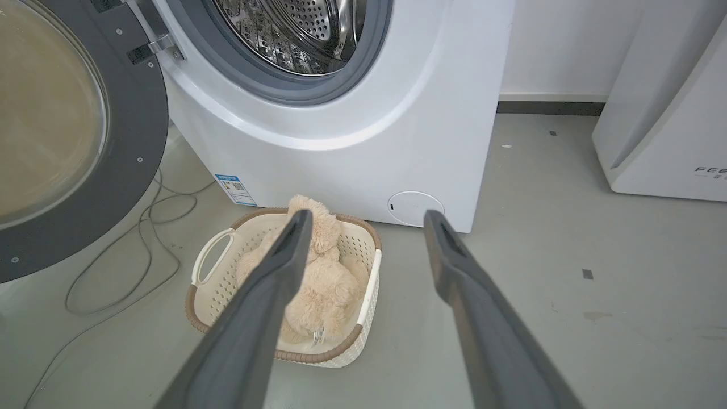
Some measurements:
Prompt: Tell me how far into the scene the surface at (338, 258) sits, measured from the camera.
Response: 514 mm

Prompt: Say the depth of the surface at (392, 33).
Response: 350 mm

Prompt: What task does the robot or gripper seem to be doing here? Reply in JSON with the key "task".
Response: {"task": "moving a plush toy between a basket and a washing machine"}

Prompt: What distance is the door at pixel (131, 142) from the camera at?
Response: 434 mm

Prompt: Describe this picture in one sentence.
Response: A two-fingered gripper is held above a cream basket with a fluffy beige plush toy in it, on a grey floor in front of a white front-loading machine with its round door open.

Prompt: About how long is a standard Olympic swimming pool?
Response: 50 metres.

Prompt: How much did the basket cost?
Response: Can't tell from the photo.

